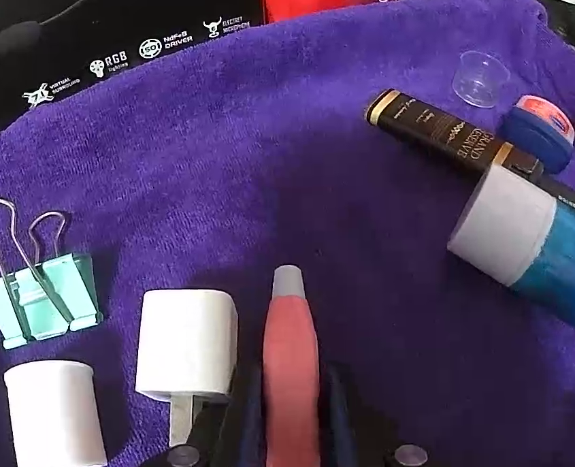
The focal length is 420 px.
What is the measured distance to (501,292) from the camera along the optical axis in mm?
138

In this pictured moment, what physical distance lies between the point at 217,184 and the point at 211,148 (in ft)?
0.062

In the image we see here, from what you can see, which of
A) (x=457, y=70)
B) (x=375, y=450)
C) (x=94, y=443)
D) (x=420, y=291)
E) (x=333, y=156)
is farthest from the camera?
(x=457, y=70)

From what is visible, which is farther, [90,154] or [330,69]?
[330,69]

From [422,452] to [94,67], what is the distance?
21.2cm

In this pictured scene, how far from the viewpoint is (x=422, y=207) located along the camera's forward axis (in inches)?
6.17

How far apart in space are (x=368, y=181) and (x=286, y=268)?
54 mm

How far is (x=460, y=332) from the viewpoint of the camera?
131mm

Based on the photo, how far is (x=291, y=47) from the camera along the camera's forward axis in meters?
0.173

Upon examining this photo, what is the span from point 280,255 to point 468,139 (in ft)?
0.294

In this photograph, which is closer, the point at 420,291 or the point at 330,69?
the point at 420,291

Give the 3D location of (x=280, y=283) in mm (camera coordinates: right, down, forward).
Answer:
(-2, 16, 131)

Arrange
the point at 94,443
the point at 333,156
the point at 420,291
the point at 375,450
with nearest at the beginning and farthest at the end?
1. the point at 375,450
2. the point at 94,443
3. the point at 420,291
4. the point at 333,156

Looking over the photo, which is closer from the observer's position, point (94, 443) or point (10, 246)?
point (94, 443)

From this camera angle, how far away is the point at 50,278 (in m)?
0.123

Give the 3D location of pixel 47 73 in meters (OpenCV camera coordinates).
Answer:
(-0.118, -0.082, 0.172)

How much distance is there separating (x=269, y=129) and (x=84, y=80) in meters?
0.103

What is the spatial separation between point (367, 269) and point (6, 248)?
14.3 cm

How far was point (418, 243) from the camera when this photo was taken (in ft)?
0.488

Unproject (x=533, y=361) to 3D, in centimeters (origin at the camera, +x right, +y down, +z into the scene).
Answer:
(8.8, 4.4, 12.5)

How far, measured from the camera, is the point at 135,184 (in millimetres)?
161

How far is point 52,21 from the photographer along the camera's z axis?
0.152 meters

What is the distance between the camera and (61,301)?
126 mm
